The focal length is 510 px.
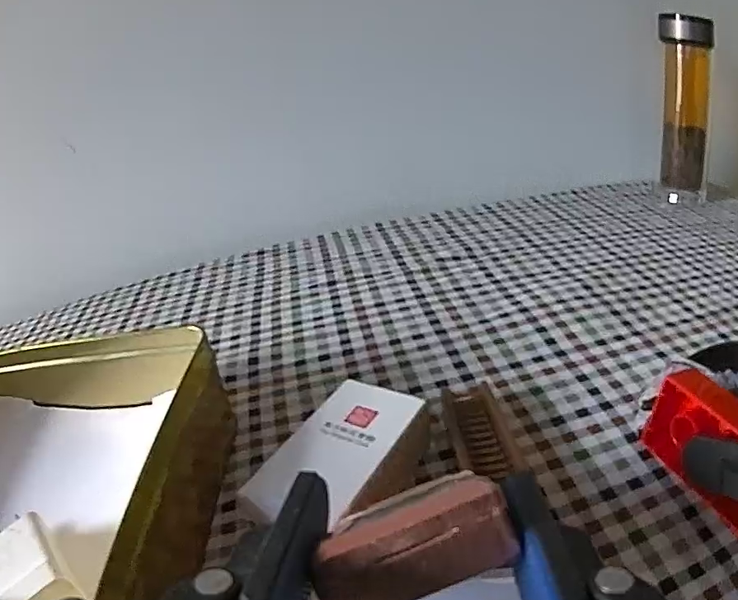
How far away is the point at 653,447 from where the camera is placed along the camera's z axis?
161 mm

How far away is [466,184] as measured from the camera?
48.9 centimetres

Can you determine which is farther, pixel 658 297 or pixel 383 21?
pixel 383 21

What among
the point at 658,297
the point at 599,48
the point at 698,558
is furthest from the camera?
the point at 599,48

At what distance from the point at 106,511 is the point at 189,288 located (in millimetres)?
236

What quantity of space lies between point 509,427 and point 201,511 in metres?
0.13

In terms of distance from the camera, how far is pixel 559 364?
0.25m

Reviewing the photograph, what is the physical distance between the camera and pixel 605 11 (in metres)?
0.44

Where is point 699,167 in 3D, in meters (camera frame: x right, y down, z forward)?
(0.357, -0.157, 0.455)

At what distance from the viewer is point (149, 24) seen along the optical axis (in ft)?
1.17

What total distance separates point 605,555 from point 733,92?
2.155 ft

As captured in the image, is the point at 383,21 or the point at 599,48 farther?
the point at 599,48

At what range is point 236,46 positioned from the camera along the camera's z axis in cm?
38.6

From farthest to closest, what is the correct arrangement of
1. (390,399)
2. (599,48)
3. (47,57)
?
(599,48) > (47,57) > (390,399)

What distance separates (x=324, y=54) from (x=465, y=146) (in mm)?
162

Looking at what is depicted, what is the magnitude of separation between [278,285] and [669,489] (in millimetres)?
298

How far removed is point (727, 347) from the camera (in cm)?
18.0

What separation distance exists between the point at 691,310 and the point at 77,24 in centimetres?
53.0

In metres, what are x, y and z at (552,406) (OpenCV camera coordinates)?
(0.086, 0.049, 0.222)

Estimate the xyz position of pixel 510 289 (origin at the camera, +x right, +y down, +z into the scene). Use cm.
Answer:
(9.4, -0.8, 33.0)

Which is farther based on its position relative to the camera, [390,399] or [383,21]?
[383,21]

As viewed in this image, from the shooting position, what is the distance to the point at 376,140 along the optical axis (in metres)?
0.45

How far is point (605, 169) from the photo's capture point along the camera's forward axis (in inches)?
20.42
